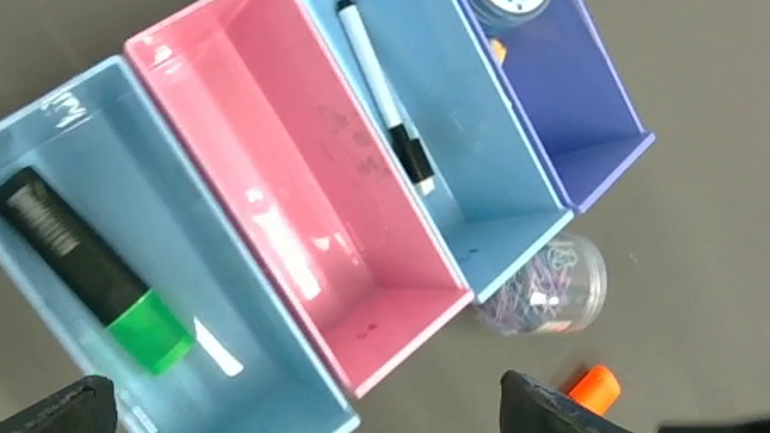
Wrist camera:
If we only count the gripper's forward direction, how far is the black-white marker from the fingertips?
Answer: It's 24.7 centimetres.
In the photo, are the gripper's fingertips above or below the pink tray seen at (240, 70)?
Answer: The gripper's fingertips appear below the pink tray seen at (240, 70) in the photo.
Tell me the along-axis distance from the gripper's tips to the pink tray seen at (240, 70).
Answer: Around 22.0 centimetres forward.
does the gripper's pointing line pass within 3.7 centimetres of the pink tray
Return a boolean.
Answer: false
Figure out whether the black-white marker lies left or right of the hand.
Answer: The black-white marker? right.
